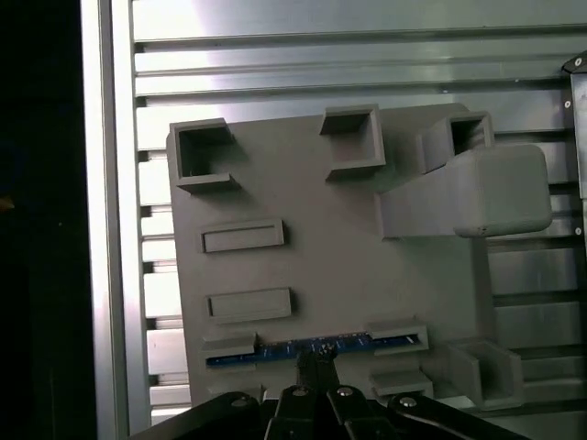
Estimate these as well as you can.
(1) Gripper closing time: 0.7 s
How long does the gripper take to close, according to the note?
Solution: The gripper takes 0.7 s to close.
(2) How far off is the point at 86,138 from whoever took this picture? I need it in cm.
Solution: 25.8cm
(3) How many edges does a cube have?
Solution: A cube has twelve edges.
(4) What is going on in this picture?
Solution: A black gripper reaches over a thin blue circuit board held in a grey fixture with raised holders, which sits on a ridged metal surface.
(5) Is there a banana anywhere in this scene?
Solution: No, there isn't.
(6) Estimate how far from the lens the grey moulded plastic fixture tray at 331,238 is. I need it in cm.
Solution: 25.3cm
